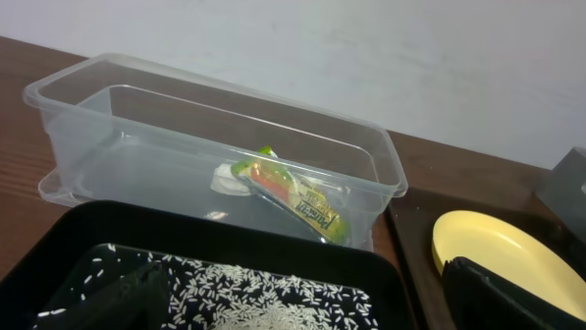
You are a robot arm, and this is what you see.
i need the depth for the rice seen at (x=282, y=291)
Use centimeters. Approximately 27.2 cm
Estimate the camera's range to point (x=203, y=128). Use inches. Approximately 14.9 in
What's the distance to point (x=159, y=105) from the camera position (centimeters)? Approximately 36.8 cm
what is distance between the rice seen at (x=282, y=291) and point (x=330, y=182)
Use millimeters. Approximately 102 mm
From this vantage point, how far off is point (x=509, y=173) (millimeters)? Approximately 610 mm
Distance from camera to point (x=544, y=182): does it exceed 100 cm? No
